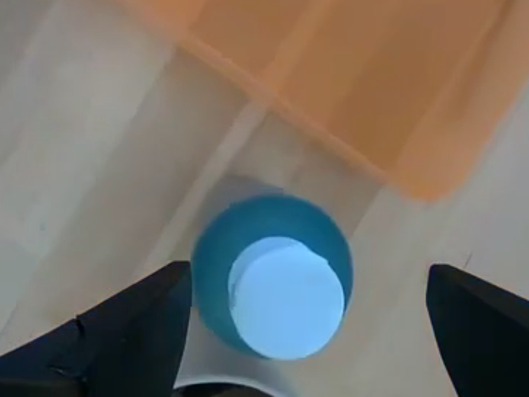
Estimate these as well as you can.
Which way the translucent orange tray at <384, 31> moves to reach the white cap at <284, 284>, left or right in the image: left.
The white cap at <284, 284> is the target; the vertical direction the translucent orange tray at <384, 31> needs to travel in the image is down.
Along the camera's depth axis, the translucent orange tray at <384, 31> relative to the white cap at <284, 284> is farther.
